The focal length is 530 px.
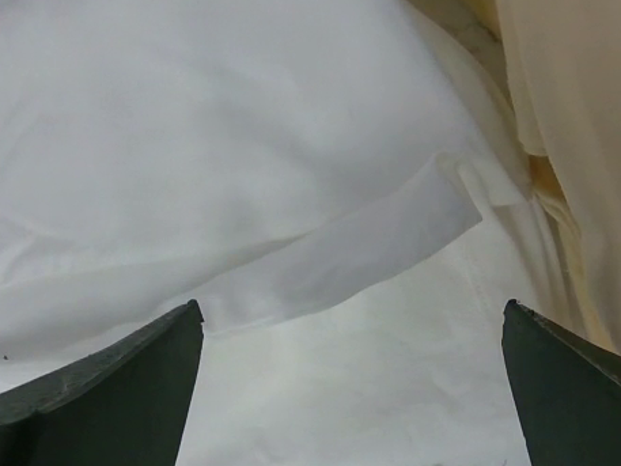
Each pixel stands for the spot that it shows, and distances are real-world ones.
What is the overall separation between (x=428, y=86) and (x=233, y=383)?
0.148 meters

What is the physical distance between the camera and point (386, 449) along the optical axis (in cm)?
21.2

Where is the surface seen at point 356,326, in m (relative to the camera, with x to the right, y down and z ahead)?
(0.018, 0.037, 0.208)

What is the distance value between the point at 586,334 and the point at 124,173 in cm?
19.6

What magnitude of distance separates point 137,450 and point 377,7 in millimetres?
156

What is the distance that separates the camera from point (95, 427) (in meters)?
0.092

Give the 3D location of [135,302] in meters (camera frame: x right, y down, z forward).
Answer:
(-0.079, 0.032, 0.247)

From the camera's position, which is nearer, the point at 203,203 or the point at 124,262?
the point at 203,203

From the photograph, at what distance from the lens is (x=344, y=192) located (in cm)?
20.1

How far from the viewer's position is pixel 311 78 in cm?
19.9

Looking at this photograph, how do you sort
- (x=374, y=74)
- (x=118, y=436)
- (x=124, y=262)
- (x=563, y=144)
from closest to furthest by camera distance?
(x=118, y=436) < (x=563, y=144) < (x=374, y=74) < (x=124, y=262)

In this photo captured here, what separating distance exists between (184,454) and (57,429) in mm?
187

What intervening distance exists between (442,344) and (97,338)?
0.163 m

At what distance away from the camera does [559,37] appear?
0.124 meters

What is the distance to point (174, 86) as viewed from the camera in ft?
0.728

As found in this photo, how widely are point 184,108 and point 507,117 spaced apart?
0.129 metres

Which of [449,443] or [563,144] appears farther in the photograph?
[449,443]

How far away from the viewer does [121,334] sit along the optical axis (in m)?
0.252

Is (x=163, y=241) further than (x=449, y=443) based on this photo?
Yes

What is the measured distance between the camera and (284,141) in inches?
8.17

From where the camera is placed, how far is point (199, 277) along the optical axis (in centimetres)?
23.2

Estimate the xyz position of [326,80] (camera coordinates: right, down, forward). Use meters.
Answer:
(0.006, -0.056, 0.197)

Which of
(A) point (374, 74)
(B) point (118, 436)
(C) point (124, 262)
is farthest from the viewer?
(C) point (124, 262)
